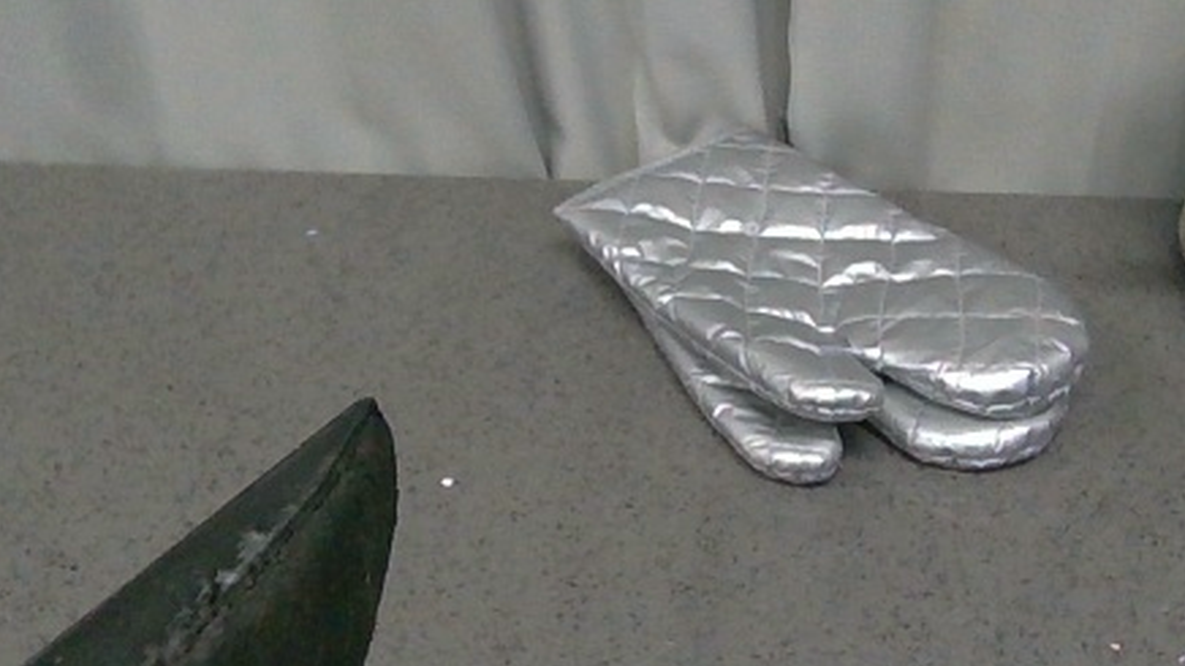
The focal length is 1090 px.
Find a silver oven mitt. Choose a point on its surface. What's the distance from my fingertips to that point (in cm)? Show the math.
Where the fingertips would meet: at (843, 422), depth: about 10.2 cm
Silver oven mitt: at (792, 284), depth: about 54.7 cm
Forward = object depth - fingertip depth = 54.7 - 10.2 = 44.5 cm
Right of the fingertips: about 1.9 cm
Down from the fingertips: about 1.1 cm
Total distance = sqrt(forward^2 + right^2 + down^2) = sqrt(44.5^2 + 1.9^2 + 1.1^2) = 44.6 cm
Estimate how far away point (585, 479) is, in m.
0.474
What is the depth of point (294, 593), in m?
0.078
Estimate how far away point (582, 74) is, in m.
0.663
